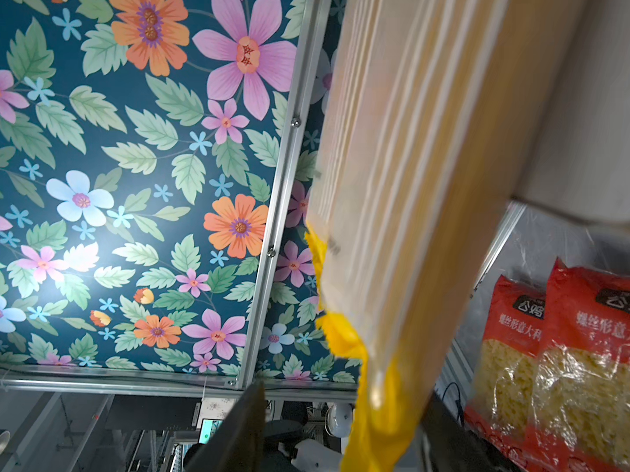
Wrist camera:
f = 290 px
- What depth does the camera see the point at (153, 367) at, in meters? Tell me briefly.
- In camera coordinates, the point at (153, 367) has a depth of 0.676 meters.
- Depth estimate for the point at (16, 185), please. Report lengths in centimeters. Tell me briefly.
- Relative to the camera, the point at (16, 185) sits at a depth of 46.6 centimeters.
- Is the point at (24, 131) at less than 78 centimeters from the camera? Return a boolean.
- True
